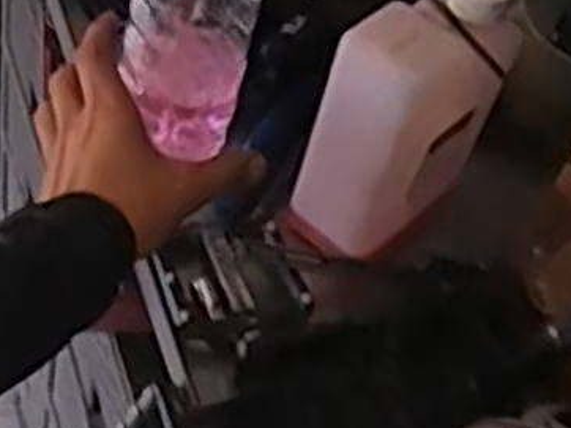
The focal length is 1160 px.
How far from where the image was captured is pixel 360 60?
685mm

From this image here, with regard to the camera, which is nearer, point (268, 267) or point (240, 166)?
point (240, 166)

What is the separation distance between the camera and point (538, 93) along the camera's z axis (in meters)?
0.876

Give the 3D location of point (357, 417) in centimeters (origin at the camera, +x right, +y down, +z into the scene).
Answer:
(4.1, 11.7, 67.2)

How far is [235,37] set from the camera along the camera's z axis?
74.7cm

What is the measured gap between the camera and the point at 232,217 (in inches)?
30.82

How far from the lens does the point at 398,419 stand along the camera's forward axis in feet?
2.253

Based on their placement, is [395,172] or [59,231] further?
[395,172]

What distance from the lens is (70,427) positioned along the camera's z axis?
41.89 inches

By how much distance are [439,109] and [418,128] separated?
0.053 feet

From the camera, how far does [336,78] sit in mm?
694

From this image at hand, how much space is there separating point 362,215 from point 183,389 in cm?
16.2

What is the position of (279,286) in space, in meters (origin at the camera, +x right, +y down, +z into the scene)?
(-0.004, 0.046, 0.741)

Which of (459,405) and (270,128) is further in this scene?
(270,128)

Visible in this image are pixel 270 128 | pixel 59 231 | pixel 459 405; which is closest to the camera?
pixel 59 231

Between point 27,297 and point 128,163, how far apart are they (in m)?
0.113

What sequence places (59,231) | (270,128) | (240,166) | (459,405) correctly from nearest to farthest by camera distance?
(59,231) < (240,166) < (459,405) < (270,128)

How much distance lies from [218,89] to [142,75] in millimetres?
50

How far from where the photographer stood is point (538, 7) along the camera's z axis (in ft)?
2.886

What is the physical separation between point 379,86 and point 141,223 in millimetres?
175

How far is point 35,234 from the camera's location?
0.535 meters

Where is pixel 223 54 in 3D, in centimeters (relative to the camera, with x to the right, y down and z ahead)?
(-4.0, -10.2, 75.2)

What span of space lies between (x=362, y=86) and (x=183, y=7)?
0.126 metres
